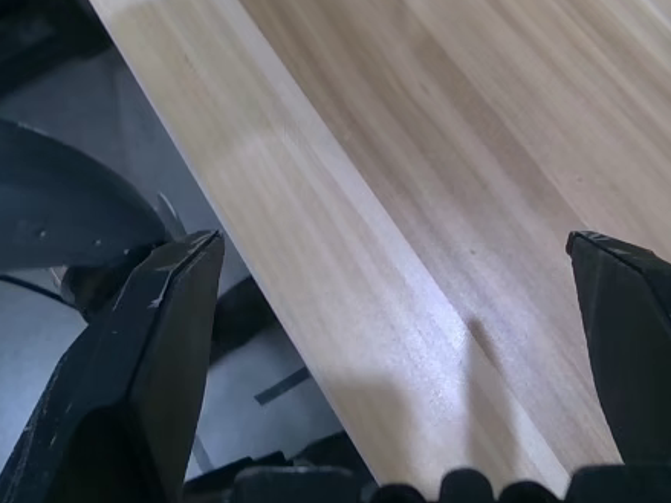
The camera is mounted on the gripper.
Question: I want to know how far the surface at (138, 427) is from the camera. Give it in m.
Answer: I'd estimate 0.080 meters.

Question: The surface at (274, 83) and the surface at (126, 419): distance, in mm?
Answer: roughly 181 millimeters

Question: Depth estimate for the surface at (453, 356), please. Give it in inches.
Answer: Close to 8.1 inches.

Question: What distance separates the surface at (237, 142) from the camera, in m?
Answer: Depth: 0.231 meters.

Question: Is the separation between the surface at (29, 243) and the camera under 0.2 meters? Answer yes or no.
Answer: no

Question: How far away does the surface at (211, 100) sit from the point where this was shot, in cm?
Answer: 23.7 centimeters or so.

